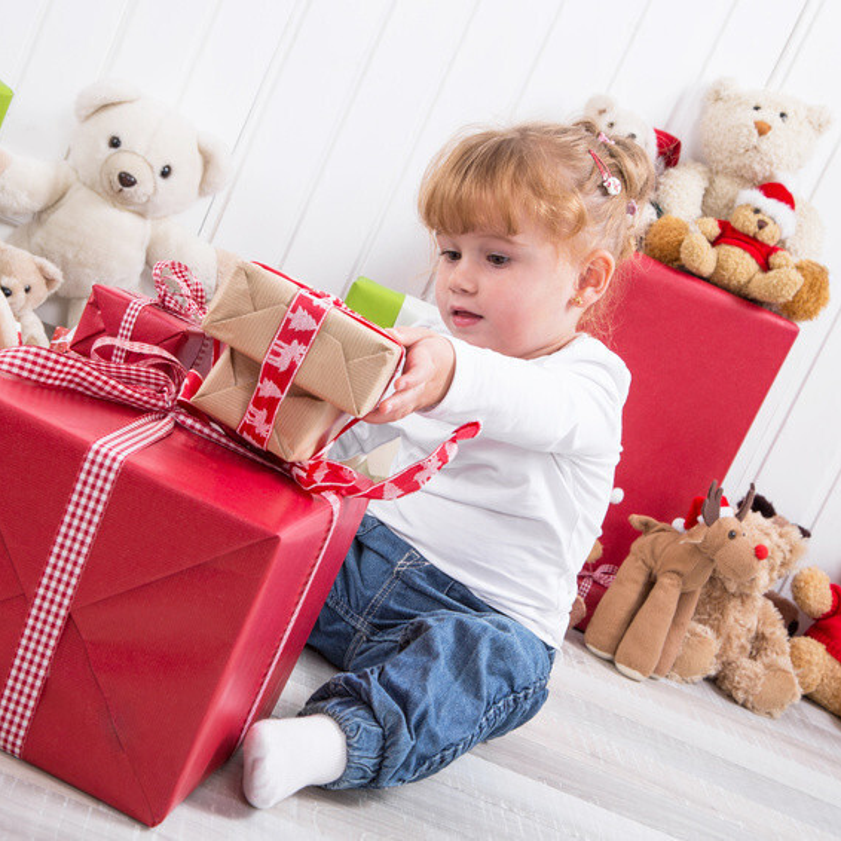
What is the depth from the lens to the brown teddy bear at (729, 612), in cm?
161.0
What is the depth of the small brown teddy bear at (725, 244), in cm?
169.6
